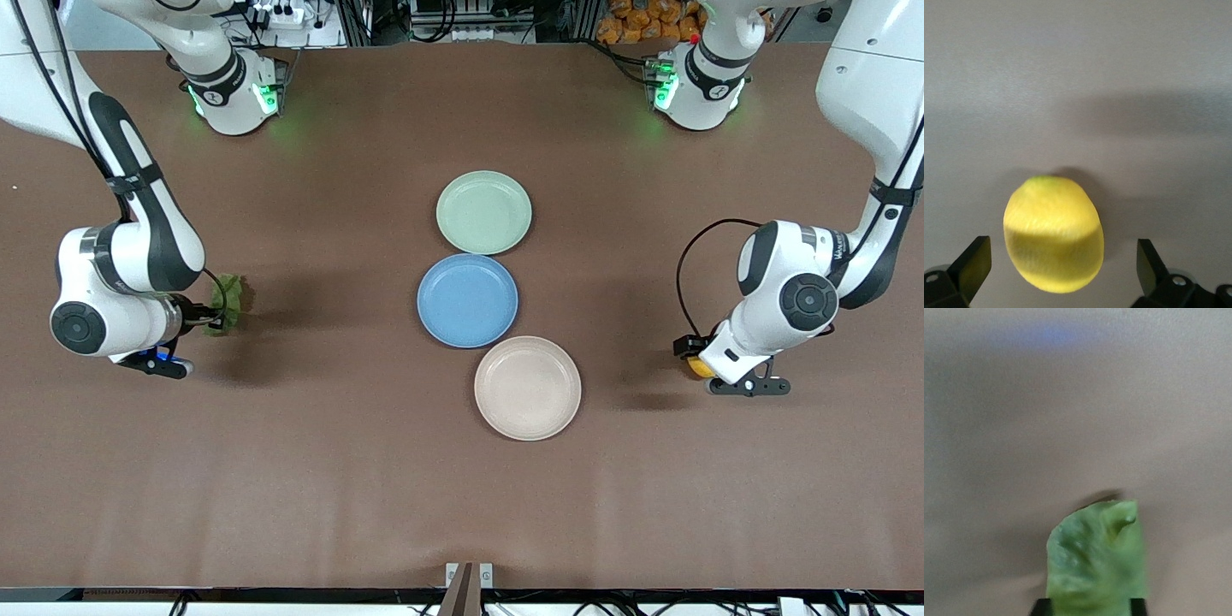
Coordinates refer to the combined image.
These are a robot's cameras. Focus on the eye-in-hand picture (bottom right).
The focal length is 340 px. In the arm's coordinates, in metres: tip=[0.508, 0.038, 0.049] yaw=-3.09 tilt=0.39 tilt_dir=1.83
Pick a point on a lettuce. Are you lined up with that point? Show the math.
Lettuce: at (1097, 577)
Spot straight below the gripper: (1090, 614)
Error right in the image ~ 0.005 m
Error up in the image ~ 0.017 m
Image right, in the arm's axes = (cos(yaw), sin(yaw)) = (cos(-3.09), sin(-3.09)) = (-0.999, -0.052)
Image up, in the arm's axes = (-sin(yaw), cos(yaw)) = (0.052, -0.999)
Move = error right * image right + error up * image up = 0.005 * (-0.999, -0.052) + 0.017 * (0.052, -0.999) = (-0.004, -0.017) m
Goal = tip + move = (0.508, 0.038) + (-0.004, -0.017) = (0.504, 0.021) m
Distance to move = sqrt((-0.004)**2 + (-0.017)**2) = 0.017 m
Lined up (within 0.02 m)? 0.017 < 0.02, so yes
